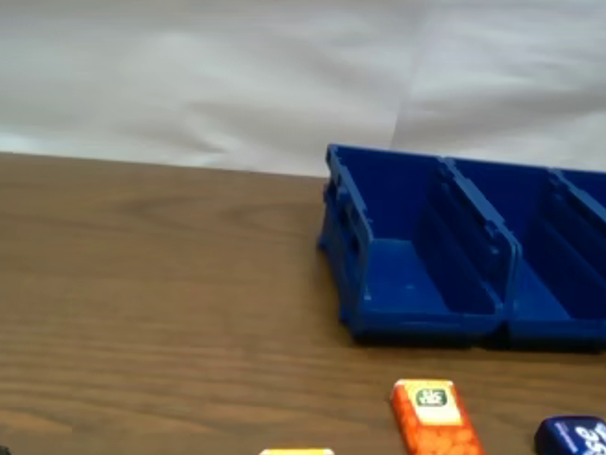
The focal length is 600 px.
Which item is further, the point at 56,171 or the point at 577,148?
the point at 577,148

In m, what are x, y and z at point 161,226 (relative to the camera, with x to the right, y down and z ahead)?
(-0.120, 0.000, 0.508)

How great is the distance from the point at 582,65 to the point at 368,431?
0.48m

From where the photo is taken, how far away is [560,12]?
23.63 inches

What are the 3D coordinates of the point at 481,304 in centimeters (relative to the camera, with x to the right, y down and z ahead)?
(12.0, 5.2, 40.1)

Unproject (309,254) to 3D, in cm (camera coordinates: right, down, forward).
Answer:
(0.5, 2.3, 50.2)

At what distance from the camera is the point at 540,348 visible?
0.43 metres

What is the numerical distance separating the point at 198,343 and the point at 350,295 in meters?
0.10

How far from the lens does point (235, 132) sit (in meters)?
0.61

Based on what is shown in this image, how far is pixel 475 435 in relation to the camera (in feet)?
1.07

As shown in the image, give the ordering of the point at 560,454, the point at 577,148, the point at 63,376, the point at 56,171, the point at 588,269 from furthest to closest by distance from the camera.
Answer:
the point at 577,148
the point at 56,171
the point at 588,269
the point at 63,376
the point at 560,454

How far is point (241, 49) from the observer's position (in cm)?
57.5

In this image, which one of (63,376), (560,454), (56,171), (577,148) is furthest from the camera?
(577,148)

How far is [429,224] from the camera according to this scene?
0.50m

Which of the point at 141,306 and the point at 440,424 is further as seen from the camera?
the point at 141,306

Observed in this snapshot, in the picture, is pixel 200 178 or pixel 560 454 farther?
pixel 200 178

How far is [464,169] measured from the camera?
0.52 metres

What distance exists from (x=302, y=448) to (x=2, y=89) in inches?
17.99

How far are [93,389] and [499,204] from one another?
375mm

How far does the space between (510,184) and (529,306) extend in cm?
11.7

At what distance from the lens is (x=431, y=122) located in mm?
642

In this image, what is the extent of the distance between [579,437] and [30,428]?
0.951 ft

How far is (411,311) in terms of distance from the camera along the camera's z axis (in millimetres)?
386
